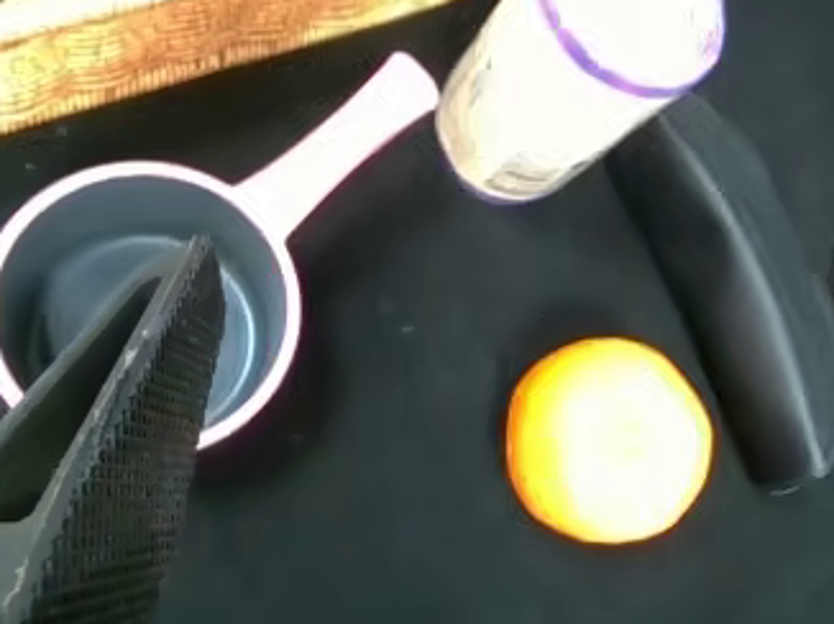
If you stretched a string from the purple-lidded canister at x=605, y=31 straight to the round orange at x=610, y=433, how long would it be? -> The purple-lidded canister at x=605, y=31 and the round orange at x=610, y=433 sit about 132 millimeters from each other.
